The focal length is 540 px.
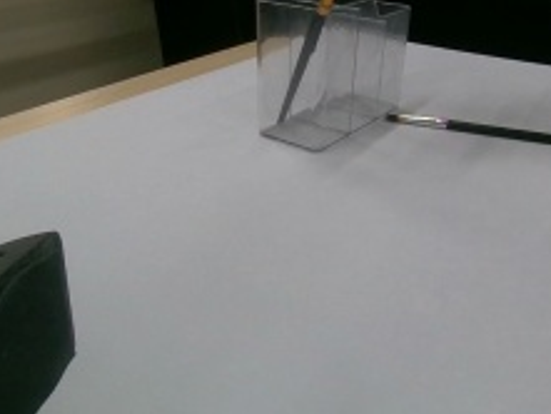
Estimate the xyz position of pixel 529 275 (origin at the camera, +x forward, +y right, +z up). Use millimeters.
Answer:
(272, 129, -35)

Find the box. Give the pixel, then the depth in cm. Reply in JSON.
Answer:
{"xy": [332, 68], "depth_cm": 37.2}

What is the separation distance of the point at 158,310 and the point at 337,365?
3.38 inches

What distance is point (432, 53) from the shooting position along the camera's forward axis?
24.63 inches

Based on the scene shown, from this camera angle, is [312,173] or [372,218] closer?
[372,218]

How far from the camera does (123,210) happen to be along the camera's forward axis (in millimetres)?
326

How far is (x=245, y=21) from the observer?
54.17 inches

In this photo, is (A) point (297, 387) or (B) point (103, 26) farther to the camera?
(B) point (103, 26)

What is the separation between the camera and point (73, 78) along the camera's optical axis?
5.773 feet

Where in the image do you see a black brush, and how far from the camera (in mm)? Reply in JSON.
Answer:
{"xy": [487, 130], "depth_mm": 427}

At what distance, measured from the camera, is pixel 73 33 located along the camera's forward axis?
5.609 feet

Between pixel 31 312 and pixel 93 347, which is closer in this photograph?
pixel 31 312

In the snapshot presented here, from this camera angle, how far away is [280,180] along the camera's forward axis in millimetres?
360

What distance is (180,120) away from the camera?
1.471ft

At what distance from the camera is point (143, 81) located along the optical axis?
1.981 feet

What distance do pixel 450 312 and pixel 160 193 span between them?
0.622 feet

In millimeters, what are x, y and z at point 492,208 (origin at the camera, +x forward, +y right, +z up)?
(328, 132, -1)

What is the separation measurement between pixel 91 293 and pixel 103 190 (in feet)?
0.339

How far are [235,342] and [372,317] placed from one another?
6.3 centimetres
